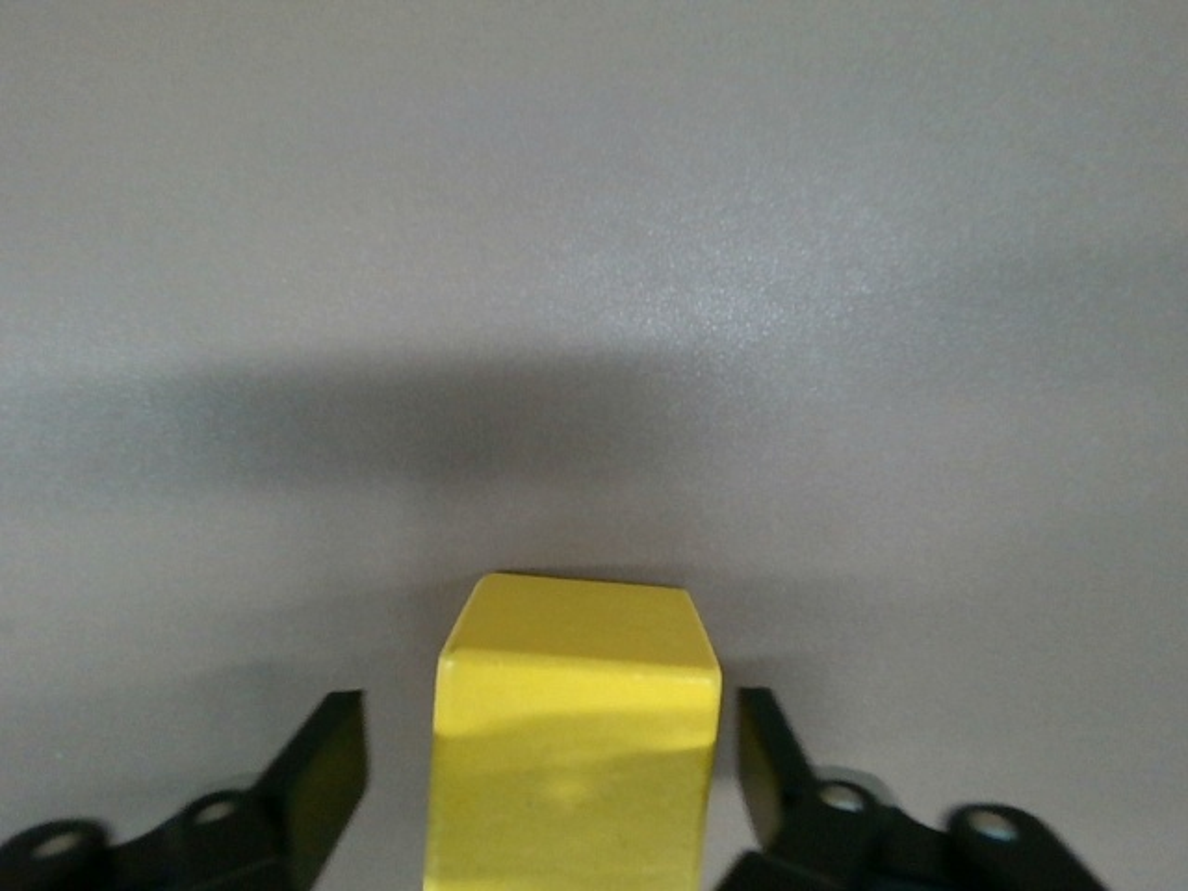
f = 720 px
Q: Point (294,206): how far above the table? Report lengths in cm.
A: 0 centimeters.
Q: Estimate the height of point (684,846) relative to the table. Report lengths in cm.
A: 5 centimeters.
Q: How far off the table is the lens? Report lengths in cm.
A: 16 centimeters.
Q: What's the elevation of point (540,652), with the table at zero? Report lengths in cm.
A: 4 centimeters.
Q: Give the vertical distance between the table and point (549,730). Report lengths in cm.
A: 5 centimeters.
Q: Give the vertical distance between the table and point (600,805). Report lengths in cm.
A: 5 centimeters.
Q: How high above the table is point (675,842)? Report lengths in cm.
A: 5 centimeters.
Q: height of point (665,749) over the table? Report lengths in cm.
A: 5 centimeters.
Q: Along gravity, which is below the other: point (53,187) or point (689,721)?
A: Point (53,187).
